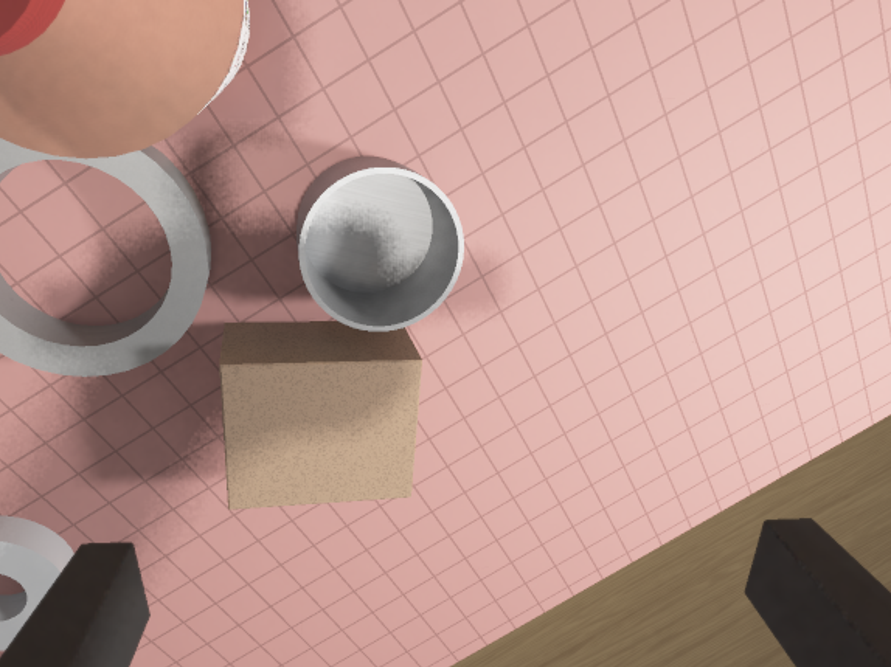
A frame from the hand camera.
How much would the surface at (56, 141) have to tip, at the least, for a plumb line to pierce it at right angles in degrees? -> 64°
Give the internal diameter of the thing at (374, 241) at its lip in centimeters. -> 6.3 cm
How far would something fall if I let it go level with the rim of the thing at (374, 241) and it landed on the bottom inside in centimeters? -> 4.1 cm
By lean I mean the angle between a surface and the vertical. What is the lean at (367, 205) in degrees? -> 90°
